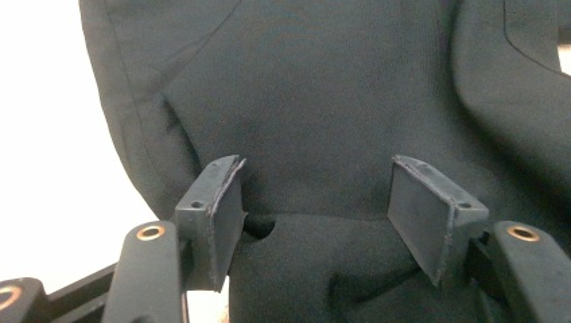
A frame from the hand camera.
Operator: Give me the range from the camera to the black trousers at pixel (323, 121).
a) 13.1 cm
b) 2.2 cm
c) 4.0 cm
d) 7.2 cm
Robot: a
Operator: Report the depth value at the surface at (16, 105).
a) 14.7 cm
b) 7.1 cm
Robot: a
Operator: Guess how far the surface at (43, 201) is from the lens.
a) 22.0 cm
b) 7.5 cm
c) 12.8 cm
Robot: c
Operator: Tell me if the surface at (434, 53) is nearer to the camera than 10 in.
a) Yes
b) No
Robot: a
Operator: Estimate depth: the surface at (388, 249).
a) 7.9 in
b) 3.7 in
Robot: b
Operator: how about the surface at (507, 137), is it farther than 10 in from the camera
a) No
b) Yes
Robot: a
